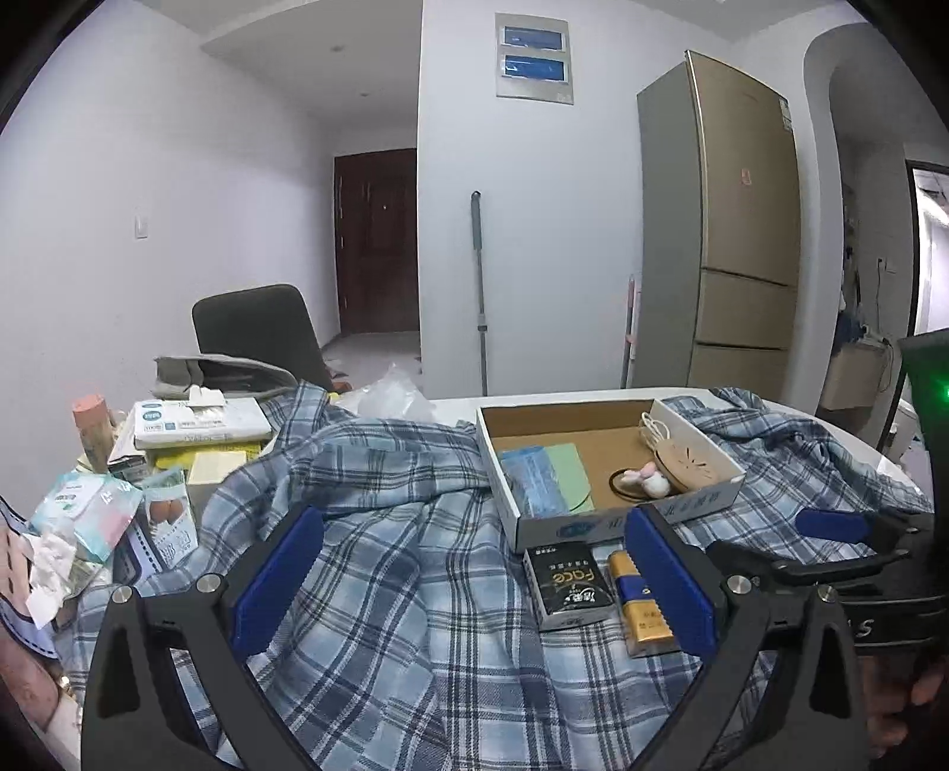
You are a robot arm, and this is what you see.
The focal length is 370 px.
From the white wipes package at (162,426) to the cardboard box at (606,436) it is 511mm.
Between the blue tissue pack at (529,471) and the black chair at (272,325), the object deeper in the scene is the black chair.
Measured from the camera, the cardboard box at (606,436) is 423mm away.
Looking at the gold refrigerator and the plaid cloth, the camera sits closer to the plaid cloth.
